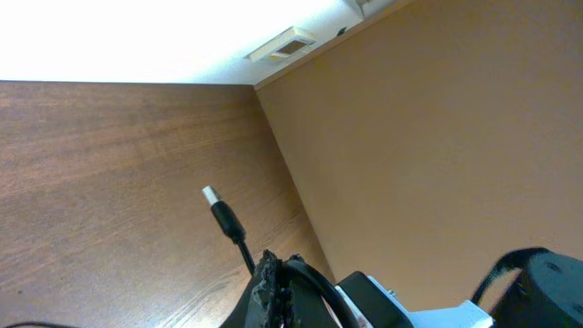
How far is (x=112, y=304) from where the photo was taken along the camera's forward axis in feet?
1.35

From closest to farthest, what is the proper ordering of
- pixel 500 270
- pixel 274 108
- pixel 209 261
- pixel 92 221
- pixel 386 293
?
pixel 386 293 → pixel 500 270 → pixel 92 221 → pixel 209 261 → pixel 274 108

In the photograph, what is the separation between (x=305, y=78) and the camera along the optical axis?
0.88 m

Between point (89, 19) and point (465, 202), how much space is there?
0.83 meters

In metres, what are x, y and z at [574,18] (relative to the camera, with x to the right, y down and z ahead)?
(0.579, -0.298, 0.627)

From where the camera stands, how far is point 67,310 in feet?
1.20

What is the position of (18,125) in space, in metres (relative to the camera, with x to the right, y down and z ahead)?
(-0.354, -0.050, 0.389)

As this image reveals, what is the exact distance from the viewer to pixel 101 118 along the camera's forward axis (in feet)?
1.60

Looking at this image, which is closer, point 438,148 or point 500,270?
point 500,270

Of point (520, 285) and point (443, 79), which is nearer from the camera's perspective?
point (520, 285)

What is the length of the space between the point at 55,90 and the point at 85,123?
59 millimetres

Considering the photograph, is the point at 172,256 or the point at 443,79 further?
the point at 443,79

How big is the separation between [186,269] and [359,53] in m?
0.66

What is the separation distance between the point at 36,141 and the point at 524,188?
0.93m

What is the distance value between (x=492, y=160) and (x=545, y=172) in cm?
10.4

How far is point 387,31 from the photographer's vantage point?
30.29 inches

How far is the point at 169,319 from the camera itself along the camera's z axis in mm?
471

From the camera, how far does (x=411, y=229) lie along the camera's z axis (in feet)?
2.72

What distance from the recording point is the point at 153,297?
1.514 feet

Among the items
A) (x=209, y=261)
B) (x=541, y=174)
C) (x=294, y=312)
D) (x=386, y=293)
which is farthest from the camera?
(x=541, y=174)

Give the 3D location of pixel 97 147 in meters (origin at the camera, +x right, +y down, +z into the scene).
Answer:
(-0.300, -0.026, 0.468)

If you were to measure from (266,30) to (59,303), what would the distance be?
0.53 m

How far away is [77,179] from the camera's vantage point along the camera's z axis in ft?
1.40
